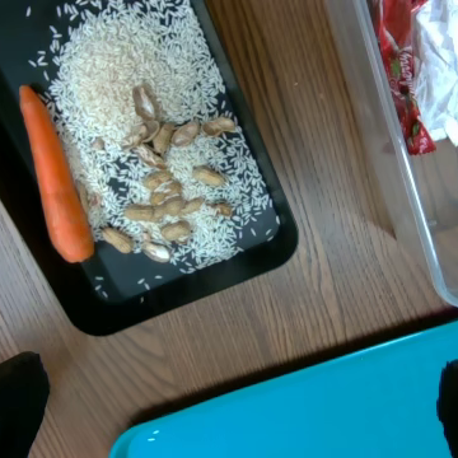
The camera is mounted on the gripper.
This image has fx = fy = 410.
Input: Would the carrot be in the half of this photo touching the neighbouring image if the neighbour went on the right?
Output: No
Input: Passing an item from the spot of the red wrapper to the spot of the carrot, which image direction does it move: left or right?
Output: Left
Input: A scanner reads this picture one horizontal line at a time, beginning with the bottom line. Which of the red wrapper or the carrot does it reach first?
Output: The carrot
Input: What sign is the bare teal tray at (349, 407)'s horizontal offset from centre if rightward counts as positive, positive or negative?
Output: Positive
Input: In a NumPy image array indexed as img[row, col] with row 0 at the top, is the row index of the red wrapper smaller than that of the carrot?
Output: Yes
